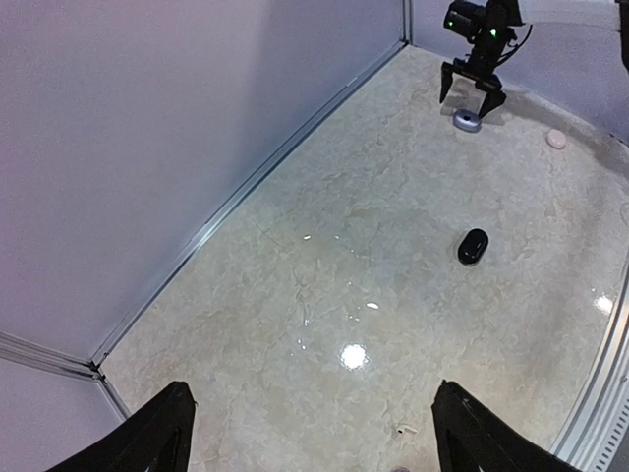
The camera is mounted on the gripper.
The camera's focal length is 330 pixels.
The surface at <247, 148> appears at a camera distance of 64.2 cm.
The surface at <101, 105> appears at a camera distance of 37.2 cm.
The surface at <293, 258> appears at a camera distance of 57.7 cm.
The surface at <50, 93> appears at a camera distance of 30.5 cm.
